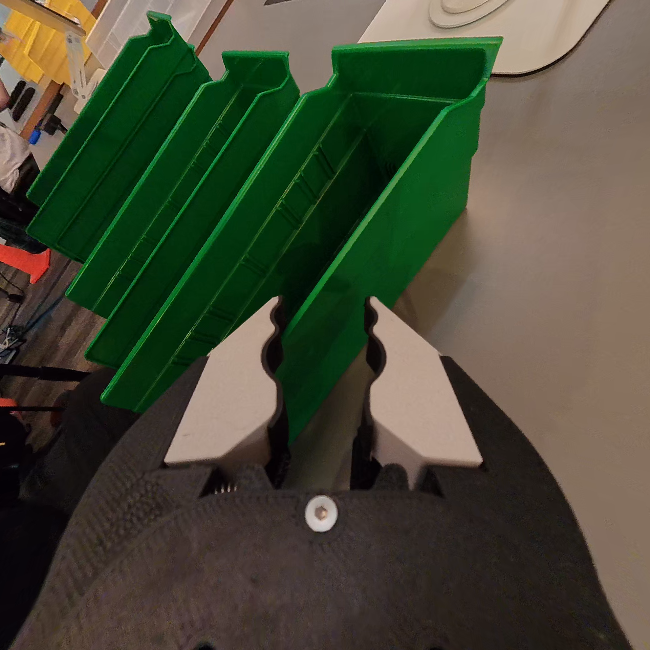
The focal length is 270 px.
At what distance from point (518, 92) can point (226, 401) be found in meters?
0.305

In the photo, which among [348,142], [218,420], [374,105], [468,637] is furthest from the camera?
[348,142]

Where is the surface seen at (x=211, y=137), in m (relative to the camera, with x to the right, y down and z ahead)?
(-0.114, -0.187, 0.273)

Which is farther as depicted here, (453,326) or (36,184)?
(36,184)

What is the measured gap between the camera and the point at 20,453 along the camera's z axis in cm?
124.4

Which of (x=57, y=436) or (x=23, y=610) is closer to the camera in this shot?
(x=23, y=610)

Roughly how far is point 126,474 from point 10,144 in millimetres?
2031

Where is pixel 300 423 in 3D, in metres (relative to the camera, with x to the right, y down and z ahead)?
(-0.018, 0.075, 0.208)

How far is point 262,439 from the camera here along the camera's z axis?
0.223 ft

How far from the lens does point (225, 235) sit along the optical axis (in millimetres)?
177

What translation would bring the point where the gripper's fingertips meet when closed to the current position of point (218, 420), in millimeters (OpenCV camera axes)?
(-28, 40, -82)

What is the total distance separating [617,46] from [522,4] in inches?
3.72

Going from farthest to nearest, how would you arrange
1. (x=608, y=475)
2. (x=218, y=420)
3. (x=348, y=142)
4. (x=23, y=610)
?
(x=23, y=610) > (x=348, y=142) > (x=608, y=475) > (x=218, y=420)

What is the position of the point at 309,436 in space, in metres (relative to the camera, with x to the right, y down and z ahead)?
(-0.012, 0.090, 0.219)

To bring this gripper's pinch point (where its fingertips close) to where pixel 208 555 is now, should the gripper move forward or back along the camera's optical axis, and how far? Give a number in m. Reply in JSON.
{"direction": "back", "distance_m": 0.108}

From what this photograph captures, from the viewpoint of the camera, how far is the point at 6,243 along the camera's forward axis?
103.59 inches

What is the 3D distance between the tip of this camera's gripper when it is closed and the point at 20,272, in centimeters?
467.7

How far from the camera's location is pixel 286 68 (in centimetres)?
20.4

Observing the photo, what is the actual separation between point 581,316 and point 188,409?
0.207 metres

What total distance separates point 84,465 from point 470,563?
0.474 m

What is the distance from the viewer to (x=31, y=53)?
1009mm

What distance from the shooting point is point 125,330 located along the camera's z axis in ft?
0.761

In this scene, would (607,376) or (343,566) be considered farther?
(607,376)

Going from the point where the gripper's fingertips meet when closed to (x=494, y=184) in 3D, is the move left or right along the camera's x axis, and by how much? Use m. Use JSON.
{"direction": "right", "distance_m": 0.126}

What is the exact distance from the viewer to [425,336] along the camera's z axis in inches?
7.78

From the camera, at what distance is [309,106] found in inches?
6.86

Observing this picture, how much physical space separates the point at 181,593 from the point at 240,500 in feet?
0.045
